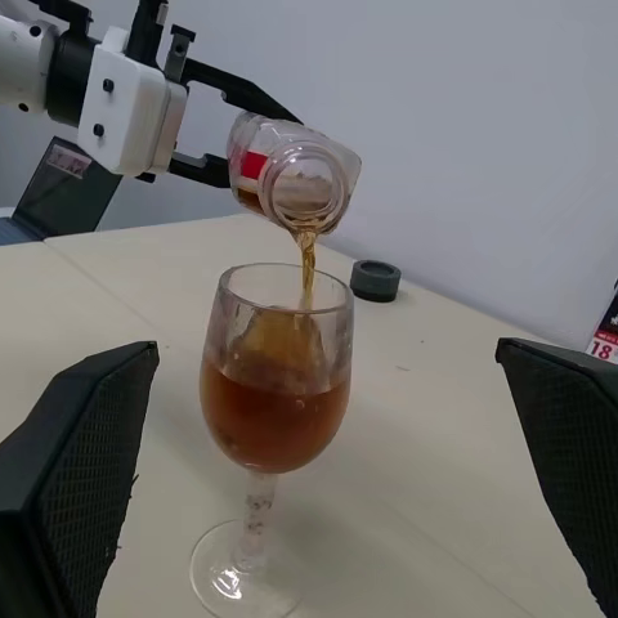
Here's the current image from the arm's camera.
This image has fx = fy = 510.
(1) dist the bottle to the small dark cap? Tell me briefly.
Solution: Straight line: 425 mm.
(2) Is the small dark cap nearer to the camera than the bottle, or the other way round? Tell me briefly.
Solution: The bottle is the nearer one.
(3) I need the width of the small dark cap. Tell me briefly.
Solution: Close to 59 mm.
